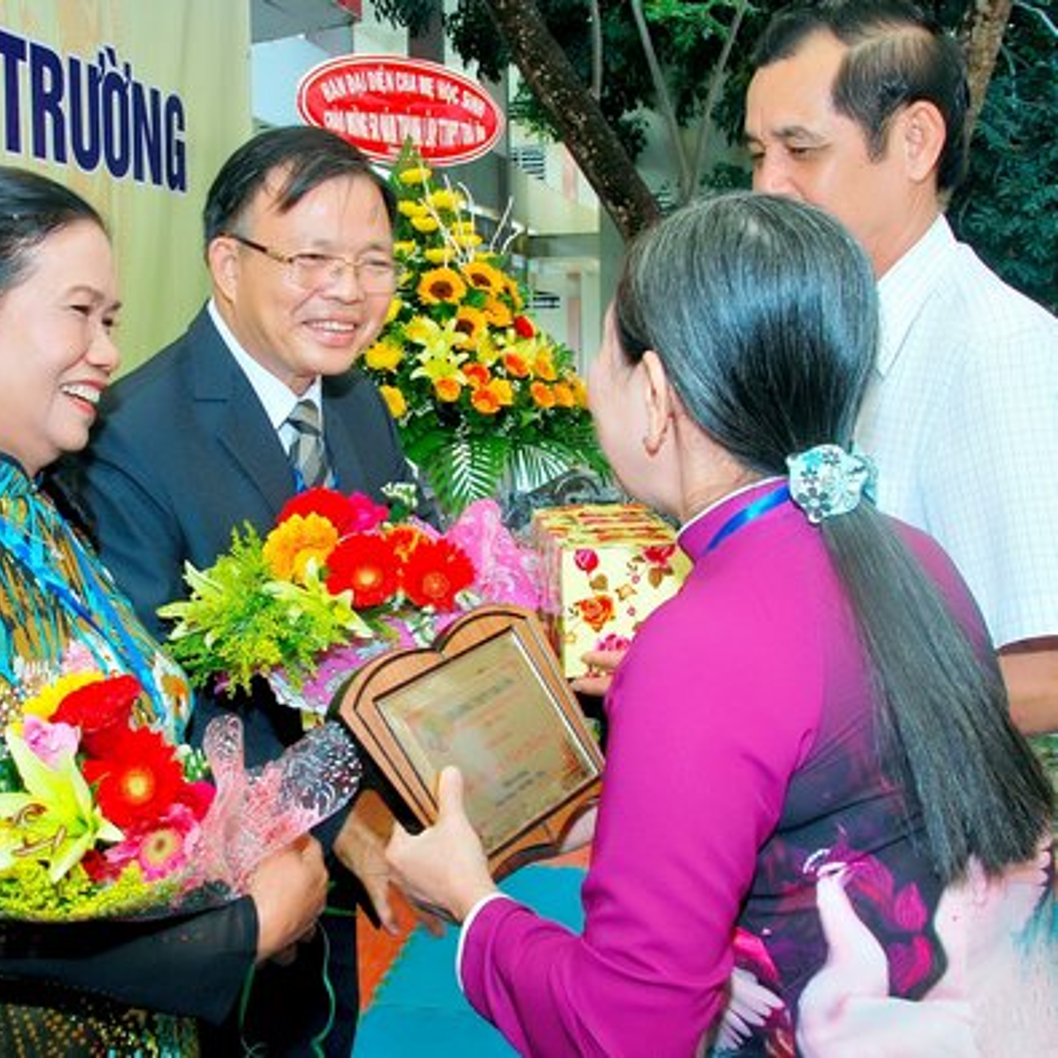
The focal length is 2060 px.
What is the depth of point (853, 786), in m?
1.455
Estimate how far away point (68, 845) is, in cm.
155.6
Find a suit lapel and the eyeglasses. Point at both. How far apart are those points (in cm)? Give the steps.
Suit lapel: at (239, 421), depth ≈ 210.2 cm
Eyeglasses: at (330, 269), depth ≈ 211.6 cm
Difference across the image ≈ 18.2 cm
Depth difference = 211.6 − 210.2 = 1.4 cm
Straight-line distance = √(difference across the image² + depth difference²) = √(18.2² + 1.4²) = 18.3 cm
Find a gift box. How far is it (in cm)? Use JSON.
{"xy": [603, 574], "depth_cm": 210.0}
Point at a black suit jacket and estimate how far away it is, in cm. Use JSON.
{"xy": [204, 491], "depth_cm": 203.4}
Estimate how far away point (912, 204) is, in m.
2.020
